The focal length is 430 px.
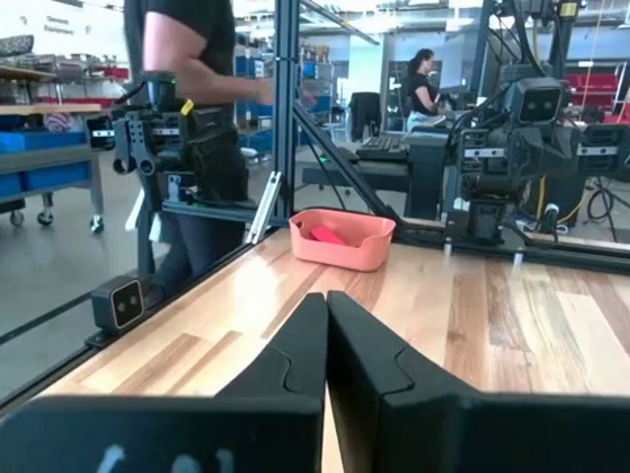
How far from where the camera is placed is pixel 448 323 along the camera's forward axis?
0.50 m

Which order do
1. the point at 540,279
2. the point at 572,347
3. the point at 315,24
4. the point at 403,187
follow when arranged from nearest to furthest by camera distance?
1. the point at 572,347
2. the point at 540,279
3. the point at 403,187
4. the point at 315,24

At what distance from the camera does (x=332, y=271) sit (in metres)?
0.64

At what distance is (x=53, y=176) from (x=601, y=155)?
3.58m

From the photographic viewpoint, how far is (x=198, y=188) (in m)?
0.94

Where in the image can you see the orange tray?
[343, 237]

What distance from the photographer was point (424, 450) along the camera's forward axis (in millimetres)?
49

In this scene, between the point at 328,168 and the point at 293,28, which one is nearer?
the point at 293,28

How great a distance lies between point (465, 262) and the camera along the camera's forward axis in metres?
0.69

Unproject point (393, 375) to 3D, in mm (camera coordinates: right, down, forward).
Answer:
(12, 21, 65)

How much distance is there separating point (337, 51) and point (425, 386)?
16.630 ft

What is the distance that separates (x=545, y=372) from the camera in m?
0.42

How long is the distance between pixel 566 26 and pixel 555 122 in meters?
1.23

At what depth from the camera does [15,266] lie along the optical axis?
8.821 feet

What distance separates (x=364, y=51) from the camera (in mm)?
4603

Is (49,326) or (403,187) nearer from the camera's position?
(403,187)

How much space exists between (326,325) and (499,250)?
2.303ft

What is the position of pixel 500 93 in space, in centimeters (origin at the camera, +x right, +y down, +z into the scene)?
(25.9, -20.0, 61.8)
